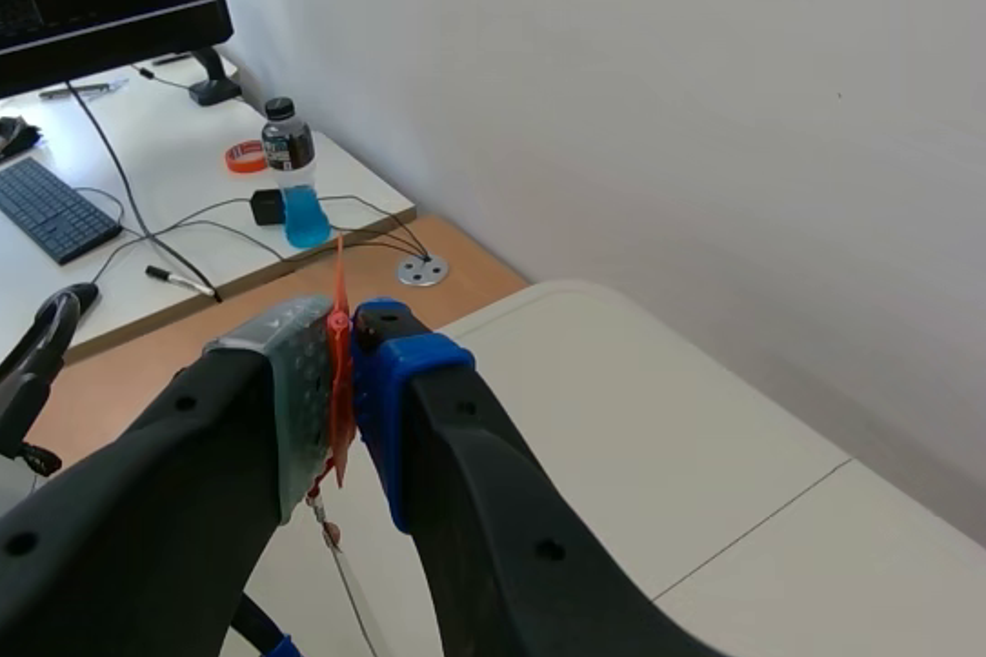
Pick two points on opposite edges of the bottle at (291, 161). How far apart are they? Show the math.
True span ≈ 22.9 cm
Opposite edges: (278, 100), (311, 247)
Apparent span = sqrt((311 - 278)^2 + (247 - 100)^2) = 151 px
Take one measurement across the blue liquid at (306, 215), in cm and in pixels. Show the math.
True span ≈ 9.6 cm
Opposite edges: (305, 186), (309, 247)
Apparent span = sqrt((309 - 305)^2 + (247 - 186)^2) = 61 px
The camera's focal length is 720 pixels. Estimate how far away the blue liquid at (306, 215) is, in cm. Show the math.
Distance = focal length * true span / apparent span = 720 * 9.6 / 61 = 113.3 cm
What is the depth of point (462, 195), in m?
1.053
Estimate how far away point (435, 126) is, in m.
1.038
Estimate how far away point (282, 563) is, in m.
0.448
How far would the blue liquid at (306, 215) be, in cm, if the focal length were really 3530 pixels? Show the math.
Distance = focal length * true span / apparent span = 3530 * 9.6 / 61 = 555.5 cm
